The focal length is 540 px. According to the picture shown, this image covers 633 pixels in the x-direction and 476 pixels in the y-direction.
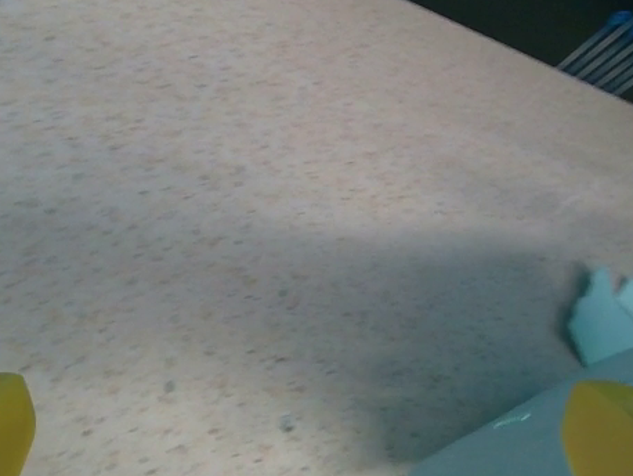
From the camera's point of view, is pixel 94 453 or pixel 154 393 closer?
pixel 94 453

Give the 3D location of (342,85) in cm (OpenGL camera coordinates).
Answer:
(2.0, 12.4, -43.1)

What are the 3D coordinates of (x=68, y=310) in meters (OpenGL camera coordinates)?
(-0.116, -0.034, -0.248)

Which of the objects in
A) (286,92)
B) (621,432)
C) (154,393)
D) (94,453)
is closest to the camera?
(621,432)

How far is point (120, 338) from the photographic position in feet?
0.84

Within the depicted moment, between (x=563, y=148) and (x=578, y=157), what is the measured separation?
24mm

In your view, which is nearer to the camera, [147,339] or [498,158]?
[147,339]

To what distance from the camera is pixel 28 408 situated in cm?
9.4

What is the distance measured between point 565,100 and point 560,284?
0.918 feet

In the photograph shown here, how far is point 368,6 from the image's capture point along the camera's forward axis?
1.667 feet

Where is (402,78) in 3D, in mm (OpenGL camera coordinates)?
(77, 144, -481)

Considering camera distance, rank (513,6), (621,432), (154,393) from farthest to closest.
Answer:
(513,6), (154,393), (621,432)

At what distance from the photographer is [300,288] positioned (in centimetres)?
32.2

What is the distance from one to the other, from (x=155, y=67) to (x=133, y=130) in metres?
0.06

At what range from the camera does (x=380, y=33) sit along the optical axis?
497mm

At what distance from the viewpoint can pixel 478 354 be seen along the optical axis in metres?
0.37

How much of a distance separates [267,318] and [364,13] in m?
0.33

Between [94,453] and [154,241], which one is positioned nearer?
[94,453]

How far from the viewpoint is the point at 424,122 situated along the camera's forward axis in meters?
0.47

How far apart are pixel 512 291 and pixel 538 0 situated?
342 mm

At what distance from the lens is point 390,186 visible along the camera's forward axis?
405 mm

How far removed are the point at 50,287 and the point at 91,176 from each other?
67mm

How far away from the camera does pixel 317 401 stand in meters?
0.29
